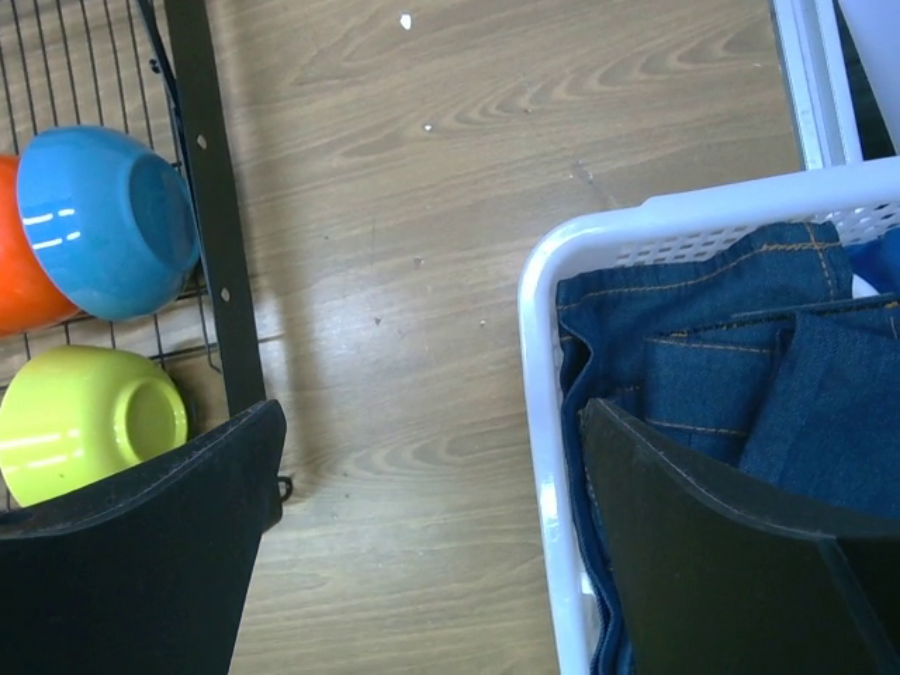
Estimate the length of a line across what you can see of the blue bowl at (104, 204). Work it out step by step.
Real size ~ 10.7 cm
Edges: (87, 127), (129, 317)
Size in the image = sqrt((129 - 87)**2 + (317 - 127)**2) = 195 px
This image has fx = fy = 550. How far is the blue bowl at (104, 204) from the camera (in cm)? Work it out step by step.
Depth = focal length * real size / size in the image = 550 * 10.7 / 195 = 30.2 cm
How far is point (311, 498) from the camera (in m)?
0.385
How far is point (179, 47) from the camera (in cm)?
32.9
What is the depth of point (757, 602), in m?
0.063
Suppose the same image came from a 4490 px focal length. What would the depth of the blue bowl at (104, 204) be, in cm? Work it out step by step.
Depth = focal length * real size / size in the image = 4490 * 10.7 / 195 = 246.4 cm
